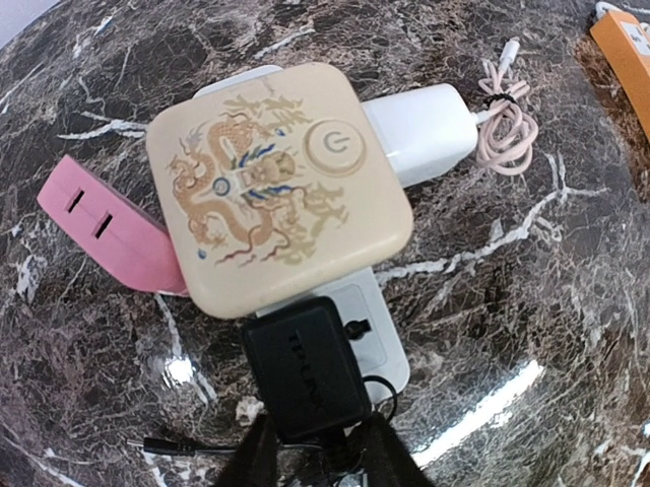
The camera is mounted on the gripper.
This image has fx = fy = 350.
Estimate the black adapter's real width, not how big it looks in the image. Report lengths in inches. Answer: 1.0
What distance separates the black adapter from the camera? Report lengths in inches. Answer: 3.3
